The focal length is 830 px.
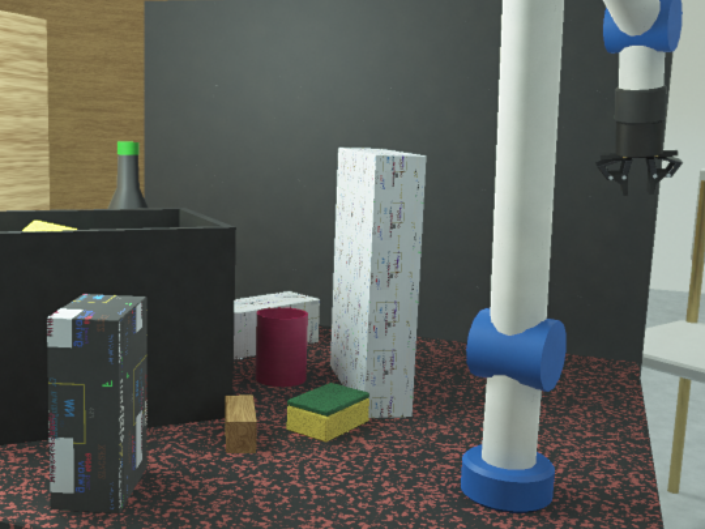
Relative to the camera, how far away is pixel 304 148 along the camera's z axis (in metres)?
1.44

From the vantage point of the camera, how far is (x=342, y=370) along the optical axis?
1087mm

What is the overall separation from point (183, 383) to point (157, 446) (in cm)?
8.3

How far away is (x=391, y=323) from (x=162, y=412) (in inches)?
10.83

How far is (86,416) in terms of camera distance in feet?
2.27

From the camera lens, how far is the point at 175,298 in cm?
89.5

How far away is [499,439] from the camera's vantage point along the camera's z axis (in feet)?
2.50

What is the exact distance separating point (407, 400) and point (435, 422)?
0.130 feet

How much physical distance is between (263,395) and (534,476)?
391 millimetres

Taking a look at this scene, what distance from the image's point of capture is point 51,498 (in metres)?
0.70

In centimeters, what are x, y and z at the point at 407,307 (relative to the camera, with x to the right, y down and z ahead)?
(6.3, 4.9, 95.9)

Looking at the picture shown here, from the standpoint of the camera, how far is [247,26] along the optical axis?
56.53 inches

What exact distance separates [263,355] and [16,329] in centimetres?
33.8

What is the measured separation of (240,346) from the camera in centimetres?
118.1

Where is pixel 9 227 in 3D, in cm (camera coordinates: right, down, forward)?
(-41.3, -4.4, 97.9)

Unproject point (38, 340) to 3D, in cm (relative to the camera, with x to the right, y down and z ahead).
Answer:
(-32.2, 7.8, 83.5)

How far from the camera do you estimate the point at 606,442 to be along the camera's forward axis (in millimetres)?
940
